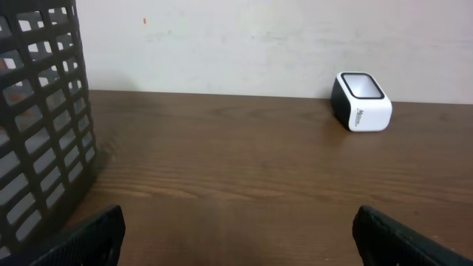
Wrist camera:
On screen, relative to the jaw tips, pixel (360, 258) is lower.
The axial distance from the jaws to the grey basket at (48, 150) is 129mm.
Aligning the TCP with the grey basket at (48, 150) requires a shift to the left.
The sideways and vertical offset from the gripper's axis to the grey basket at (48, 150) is 185mm left and 45mm down.
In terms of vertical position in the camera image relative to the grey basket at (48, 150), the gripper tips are further down.
